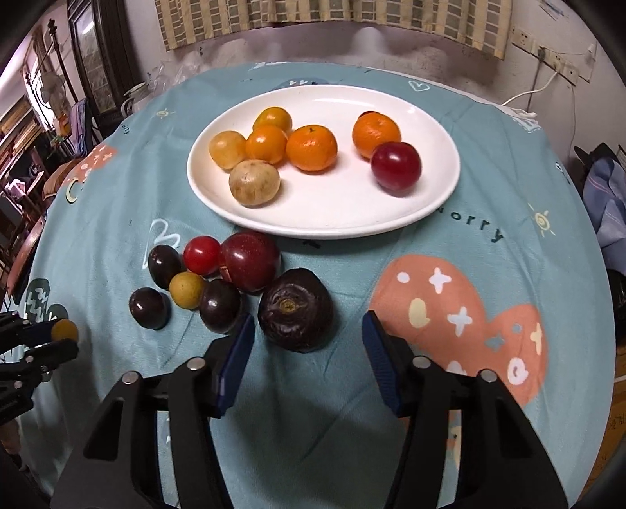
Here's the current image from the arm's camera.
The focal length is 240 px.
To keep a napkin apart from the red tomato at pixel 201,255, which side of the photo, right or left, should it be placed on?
right

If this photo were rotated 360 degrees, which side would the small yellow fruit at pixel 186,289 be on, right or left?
left

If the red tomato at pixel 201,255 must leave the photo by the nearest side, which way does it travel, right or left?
left

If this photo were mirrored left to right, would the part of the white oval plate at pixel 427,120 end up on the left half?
yes

